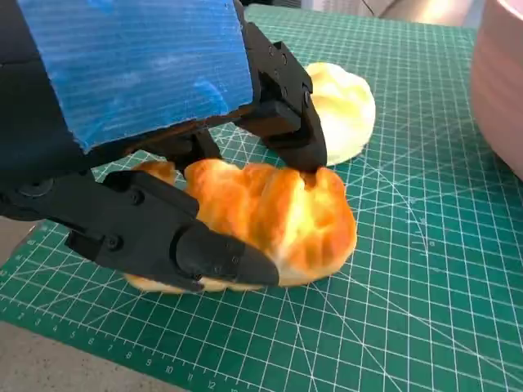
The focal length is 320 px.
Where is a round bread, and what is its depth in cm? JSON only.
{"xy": [341, 97], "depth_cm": 19.3}
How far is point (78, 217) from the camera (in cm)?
7.0
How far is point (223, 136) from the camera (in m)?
0.235
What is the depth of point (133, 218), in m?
0.081
